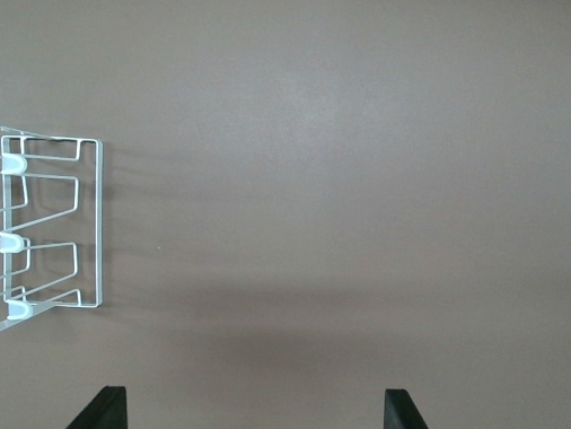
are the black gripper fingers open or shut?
Open, spread apart

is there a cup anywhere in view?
No, there's no cup in view.

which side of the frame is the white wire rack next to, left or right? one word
Left

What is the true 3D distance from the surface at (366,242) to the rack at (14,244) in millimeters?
~408mm.

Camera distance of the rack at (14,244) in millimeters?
~438mm.

